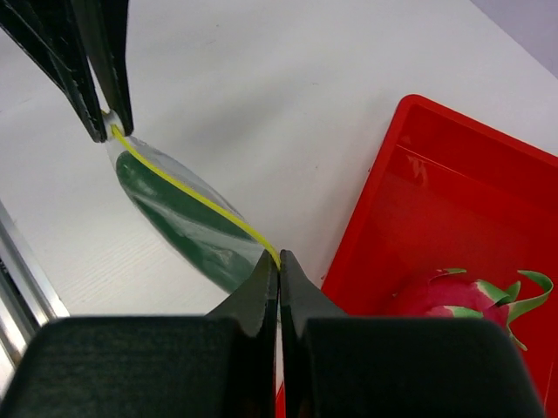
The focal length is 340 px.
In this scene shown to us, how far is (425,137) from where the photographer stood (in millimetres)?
404

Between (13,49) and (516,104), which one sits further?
(516,104)

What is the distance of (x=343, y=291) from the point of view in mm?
373

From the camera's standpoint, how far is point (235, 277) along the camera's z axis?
6.35 inches

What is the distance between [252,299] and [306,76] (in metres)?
0.425

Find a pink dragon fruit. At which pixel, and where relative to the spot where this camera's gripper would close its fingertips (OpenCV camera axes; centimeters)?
(471, 295), offset (16.5, 5.2, 14.3)

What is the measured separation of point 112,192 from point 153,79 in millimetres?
159

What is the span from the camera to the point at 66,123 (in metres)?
0.409

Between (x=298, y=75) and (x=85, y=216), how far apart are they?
31.7 cm

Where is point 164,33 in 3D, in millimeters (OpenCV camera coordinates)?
(-161, -244, 460)

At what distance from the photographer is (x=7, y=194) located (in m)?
0.377

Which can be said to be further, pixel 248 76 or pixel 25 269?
pixel 248 76

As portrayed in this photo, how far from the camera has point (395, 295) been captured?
1.123 ft

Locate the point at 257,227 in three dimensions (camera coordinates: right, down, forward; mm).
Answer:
(-28, 17, 391)

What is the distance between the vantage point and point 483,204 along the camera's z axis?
16.54 inches

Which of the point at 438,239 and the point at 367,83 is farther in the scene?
the point at 367,83

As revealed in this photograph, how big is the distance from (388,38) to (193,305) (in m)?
0.449

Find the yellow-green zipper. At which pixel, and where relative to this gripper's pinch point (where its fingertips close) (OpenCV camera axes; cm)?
[188,193], offset (-4.2, -2.8, 1.0)

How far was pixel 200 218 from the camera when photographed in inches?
6.33
